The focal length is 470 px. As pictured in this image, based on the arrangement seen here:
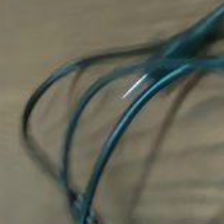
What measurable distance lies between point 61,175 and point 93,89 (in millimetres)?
70

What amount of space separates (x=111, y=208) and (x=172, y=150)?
0.06 metres

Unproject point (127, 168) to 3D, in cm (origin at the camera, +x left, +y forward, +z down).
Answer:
(-0.8, 25.7, 3.0)

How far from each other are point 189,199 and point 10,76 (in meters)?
0.21

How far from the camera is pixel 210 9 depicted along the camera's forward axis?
205 millimetres

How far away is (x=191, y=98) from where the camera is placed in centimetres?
21.6

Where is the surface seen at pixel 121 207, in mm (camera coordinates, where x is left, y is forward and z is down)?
(-5, 263, 53)

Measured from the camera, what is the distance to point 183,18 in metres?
0.22

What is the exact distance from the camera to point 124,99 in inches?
10.12

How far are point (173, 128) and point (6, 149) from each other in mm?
199

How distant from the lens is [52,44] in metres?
0.32

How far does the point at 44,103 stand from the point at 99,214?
0.304ft

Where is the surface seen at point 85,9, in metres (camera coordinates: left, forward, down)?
(0.016, 0.285, -0.062)

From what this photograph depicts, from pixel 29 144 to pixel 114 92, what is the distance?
0.12 m

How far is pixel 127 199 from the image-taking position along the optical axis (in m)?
0.26

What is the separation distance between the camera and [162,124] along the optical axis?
23.3 cm

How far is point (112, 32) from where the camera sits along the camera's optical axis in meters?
0.26

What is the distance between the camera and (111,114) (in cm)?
26.7
